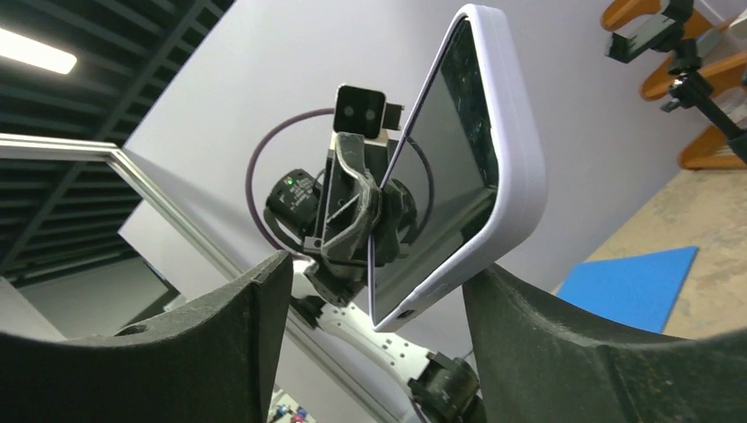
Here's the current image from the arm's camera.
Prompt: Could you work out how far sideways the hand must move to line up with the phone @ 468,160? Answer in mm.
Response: 25 millimetres to the right.

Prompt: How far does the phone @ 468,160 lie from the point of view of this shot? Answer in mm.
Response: About 103 millimetres.

